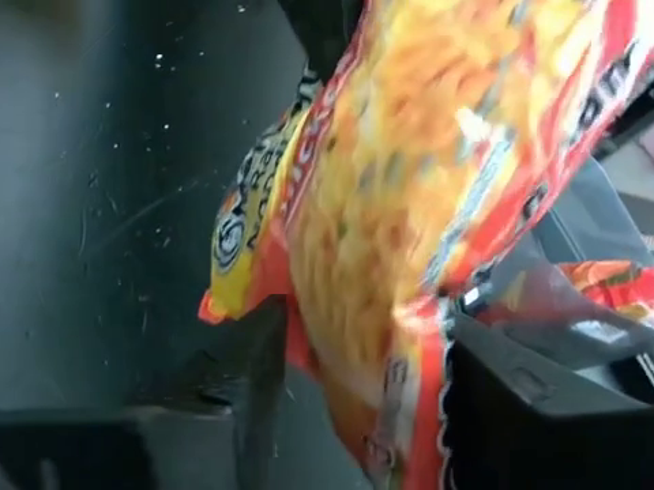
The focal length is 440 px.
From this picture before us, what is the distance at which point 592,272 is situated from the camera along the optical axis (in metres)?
0.279

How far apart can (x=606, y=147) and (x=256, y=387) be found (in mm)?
3886

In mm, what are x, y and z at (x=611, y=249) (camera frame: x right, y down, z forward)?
(245, 4, 387)

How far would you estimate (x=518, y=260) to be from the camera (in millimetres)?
301

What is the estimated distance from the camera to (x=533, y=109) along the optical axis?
6.8 cm

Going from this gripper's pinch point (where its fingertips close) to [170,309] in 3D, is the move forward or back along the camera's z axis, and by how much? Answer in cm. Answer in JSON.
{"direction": "forward", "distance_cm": 10.0}

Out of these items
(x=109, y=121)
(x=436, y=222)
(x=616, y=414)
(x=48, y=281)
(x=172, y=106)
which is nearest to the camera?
(x=616, y=414)

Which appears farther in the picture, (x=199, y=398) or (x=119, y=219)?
(x=119, y=219)

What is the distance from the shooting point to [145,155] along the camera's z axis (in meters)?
0.252

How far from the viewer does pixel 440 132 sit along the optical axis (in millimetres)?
68

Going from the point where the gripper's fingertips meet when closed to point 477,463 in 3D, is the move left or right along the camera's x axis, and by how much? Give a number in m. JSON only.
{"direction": "right", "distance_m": 0.018}

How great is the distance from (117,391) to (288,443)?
0.078 meters

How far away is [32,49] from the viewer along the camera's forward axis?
0.828 feet

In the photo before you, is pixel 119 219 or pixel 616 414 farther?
pixel 119 219

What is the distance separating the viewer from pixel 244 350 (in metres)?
0.074

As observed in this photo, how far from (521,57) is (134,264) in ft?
0.636

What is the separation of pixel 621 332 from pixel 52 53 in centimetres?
39.3

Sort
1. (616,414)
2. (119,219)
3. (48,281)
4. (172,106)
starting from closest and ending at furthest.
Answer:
(616,414)
(48,281)
(119,219)
(172,106)

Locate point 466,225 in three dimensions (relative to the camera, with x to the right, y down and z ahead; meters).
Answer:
(0.022, -0.003, 0.069)

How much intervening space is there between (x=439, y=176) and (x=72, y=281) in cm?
18.2

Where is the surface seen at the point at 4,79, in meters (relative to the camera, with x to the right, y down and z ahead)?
(-0.173, -0.089, 0.231)

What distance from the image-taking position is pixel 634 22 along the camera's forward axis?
0.226ft

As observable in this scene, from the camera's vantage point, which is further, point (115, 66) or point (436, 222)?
point (115, 66)

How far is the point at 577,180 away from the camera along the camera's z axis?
42.2 cm

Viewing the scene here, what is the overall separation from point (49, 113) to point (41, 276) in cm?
10.1

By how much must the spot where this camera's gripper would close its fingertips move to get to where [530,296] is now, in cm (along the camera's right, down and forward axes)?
(12.2, 1.4, 17.6)

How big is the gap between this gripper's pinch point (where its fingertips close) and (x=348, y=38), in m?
0.072
